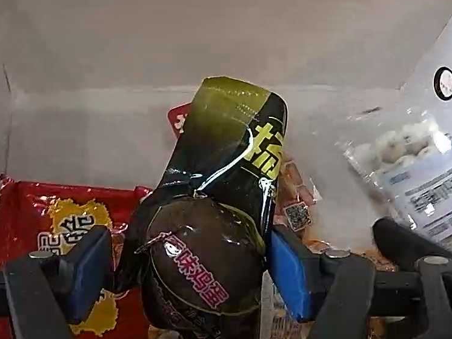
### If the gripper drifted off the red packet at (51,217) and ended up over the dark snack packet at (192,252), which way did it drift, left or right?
right

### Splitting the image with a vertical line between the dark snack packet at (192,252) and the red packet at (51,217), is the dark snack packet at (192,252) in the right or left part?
right

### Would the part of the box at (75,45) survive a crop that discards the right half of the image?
yes

